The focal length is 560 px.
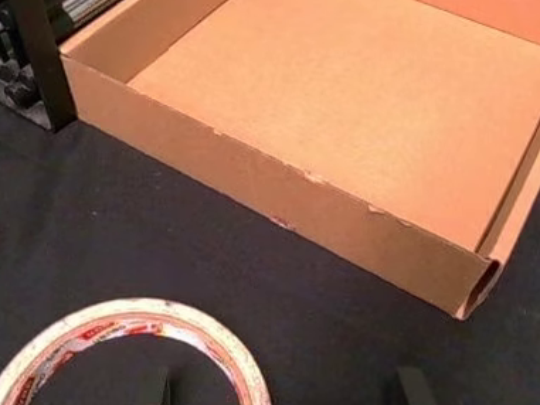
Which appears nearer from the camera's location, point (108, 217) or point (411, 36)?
point (108, 217)

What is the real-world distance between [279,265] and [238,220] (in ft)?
0.092

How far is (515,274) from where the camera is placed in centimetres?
22.4

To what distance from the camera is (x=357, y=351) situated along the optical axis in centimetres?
20.0

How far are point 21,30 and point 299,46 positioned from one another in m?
0.149

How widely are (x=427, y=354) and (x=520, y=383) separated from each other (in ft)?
0.109

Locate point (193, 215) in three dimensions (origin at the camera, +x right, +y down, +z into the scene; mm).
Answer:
(-33, 6, 237)

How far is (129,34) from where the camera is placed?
274 millimetres

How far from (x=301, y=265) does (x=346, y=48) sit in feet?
0.476

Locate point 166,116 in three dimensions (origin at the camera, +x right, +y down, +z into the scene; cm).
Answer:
(-4.2, -3.5, 22.7)

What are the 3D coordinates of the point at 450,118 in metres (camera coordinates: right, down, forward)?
(0.089, -0.042, 0.279)

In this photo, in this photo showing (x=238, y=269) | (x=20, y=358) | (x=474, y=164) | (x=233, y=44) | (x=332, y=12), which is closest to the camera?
(x=20, y=358)

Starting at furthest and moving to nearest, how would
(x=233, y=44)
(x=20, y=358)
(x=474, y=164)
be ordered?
1. (x=233, y=44)
2. (x=474, y=164)
3. (x=20, y=358)

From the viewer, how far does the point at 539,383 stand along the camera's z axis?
0.642 ft

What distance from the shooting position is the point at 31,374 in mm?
184

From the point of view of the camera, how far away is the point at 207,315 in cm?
20.7

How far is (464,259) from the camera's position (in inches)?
7.31

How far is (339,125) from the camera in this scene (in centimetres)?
27.3

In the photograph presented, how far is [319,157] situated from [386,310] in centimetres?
8.1

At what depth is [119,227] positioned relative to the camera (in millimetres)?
231

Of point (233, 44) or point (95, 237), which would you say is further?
point (233, 44)

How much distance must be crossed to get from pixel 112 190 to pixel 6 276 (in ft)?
0.185
